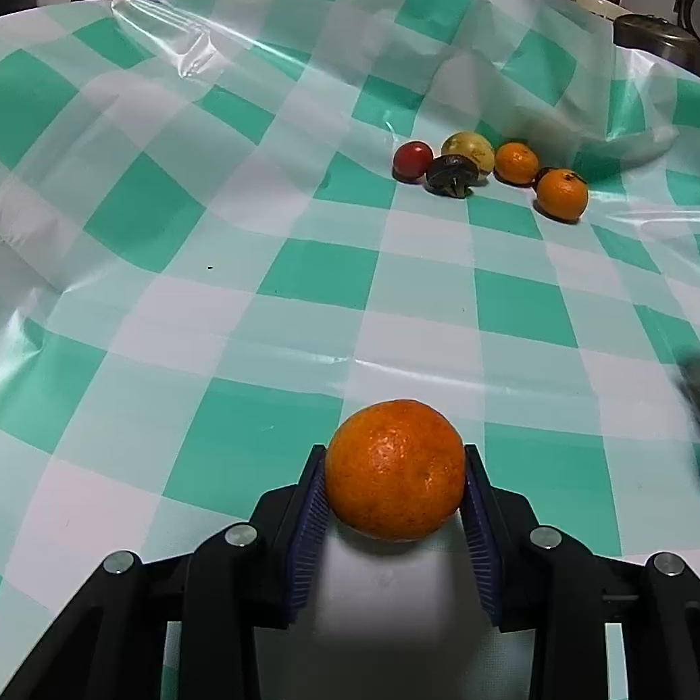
1. Which image half, left or right, should the arm drop a lid in so it shares a side with the part of the green-and-white checked plastic cloth @ column 190, row 285?
Left.
2. If a lamp at the camera lit two equally pale objects, which would get more light, the yellow-green fruit @ column 470, row 151 or the orange mandarin @ column 394, row 469?
The orange mandarin.
